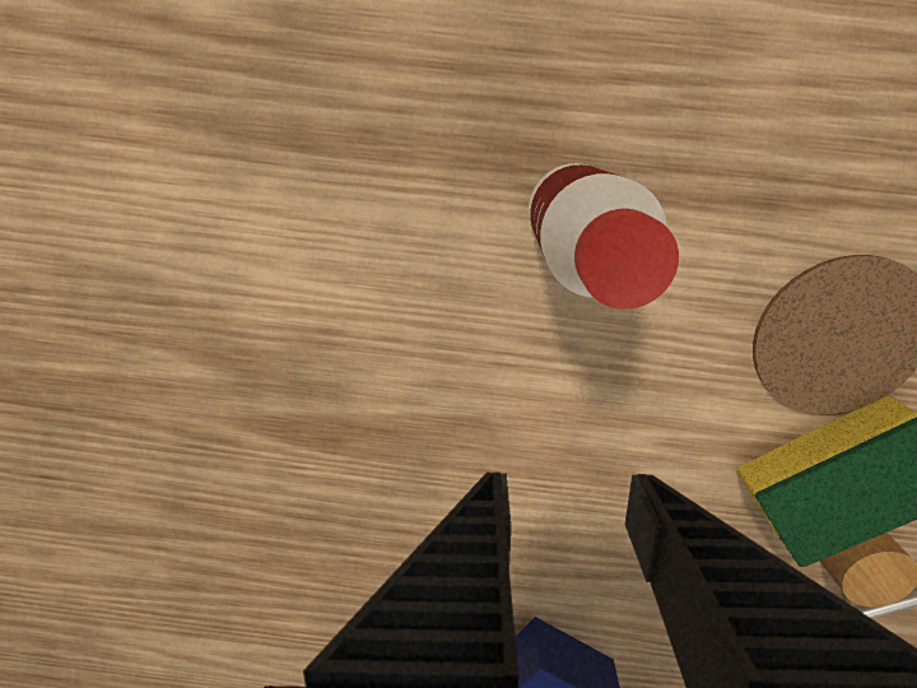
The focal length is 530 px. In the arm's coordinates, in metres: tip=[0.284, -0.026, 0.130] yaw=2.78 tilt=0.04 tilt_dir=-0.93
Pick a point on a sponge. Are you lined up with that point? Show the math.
Sponge: pixel (839, 482)
Spot straight below the gripper: (523, 286)
Error right in the picture ≈ 0.178 m
Error up in the picture ≈ -0.101 m
Picture right, in the arm's axes = (cos(yaw), sin(yaw)) = (cos(2.78), sin(2.78)) = (-0.935, 0.354)
Picture up, in the arm's axes = (-sin(yaw), cos(yaw)) = (-0.354, -0.935)
Move = error right × picture right + error up × picture up = 0.178 × (-0.935, 0.354) + (-0.101) × (-0.354, -0.935) = (-0.131, 0.157) m
Target = tip + move = (0.284, -0.026) + (-0.131, 0.157) = (0.153, 0.131) m
Length of the move = √((-0.131)² + 0.157²) = 0.204 m
Lined up (within 0.02 m)? 0.204 ≥ 0.02, so no
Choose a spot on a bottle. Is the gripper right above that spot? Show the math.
Bottle: pixel (603, 236)
Spot straight below the gripper: (523, 286)
Error right in the picture ≈ 0.015 m
Error up in the picture ≈ 0.052 m
Picture right, in the arm's axes = (cos(yaw), sin(yaw)) = (cos(2.78), sin(2.78)) = (-0.935, 0.354)
Picture up, in the arm's axes = (-sin(yaw), cos(yaw)) = (-0.354, -0.935)
Move = error right × picture right + error up × picture up = 0.015 × (-0.935, 0.354) + 0.052 × (-0.354, -0.935) = (-0.032, -0.043) m
Target = tip + move = (0.284, -0.026) + (-0.032, -0.043) = (0.252, -0.069) m
Length of the move = √((-0.032)² + (-0.043)²) = 0.054 m
Lined up (within 0.02 m)? 0.054 ≥ 0.02, so no
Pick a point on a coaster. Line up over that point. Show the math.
Coaster: pixel (839, 334)
Spot straight below the gripper: (523, 286)
Error right in the picture ≈ 0.176 m
Error up in the picture ≈ -0.023 m
Picture right, in the arm's axes = (cos(yaw), sin(yaw)) = (cos(2.78), sin(2.78)) = (-0.935, 0.354)
Picture up, in the arm's axes = (-sin(yaw), cos(yaw)) = (-0.354, -0.935)
Move = error right × picture right + error up × picture up = 0.176 × (-0.935, 0.354) + (-0.023) × (-0.354, -0.935) = (-0.156, 0.084) m
Target = tip + move = (0.284, -0.026) + (-0.156, 0.084) = (0.128, 0.058) m
Length of the move = √((-0.156)² + 0.084²) = 0.177 m
Already lined up (within 0.02 m)? 0.177 ≥ 0.02, so no
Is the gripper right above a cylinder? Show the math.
Cylinder: pixel (874, 572)
Spot straight below the gripper: (523, 286)
Error right in the picture ≈ 0.219 m
Error up in the picture ≈ -0.170 m
Picture right, in the arm's axes = (cos(yaw), sin(yaw)) = (cos(2.78), sin(2.78)) = (-0.935, 0.354)
Picture up, in the arm's axes = (-sin(yaw), cos(yaw)) = (-0.354, -0.935)
Move = error right × picture right + error up × picture up = 0.219 × (-0.935, 0.354) + (-0.170) × (-0.354, -0.935) = (-0.145, 0.236) m
Target = tip + move = (0.284, -0.026) + (-0.145, 0.236) = (0.139, 0.210) m
Length of the move = √((-0.145)² + 0.236²) = 0.277 m
Lined up (within 0.02 m)? 0.277 ≥ 0.02, so no
